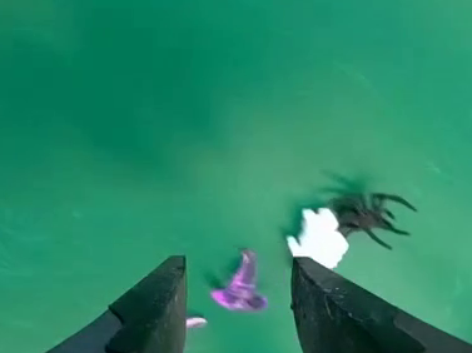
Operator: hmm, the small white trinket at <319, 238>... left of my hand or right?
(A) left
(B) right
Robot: (B) right
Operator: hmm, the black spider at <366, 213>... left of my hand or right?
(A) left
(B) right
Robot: (B) right
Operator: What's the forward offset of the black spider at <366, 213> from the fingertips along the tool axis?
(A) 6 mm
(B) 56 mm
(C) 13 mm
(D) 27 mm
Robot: (B) 56 mm
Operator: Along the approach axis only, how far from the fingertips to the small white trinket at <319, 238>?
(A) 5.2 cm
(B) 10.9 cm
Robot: (A) 5.2 cm
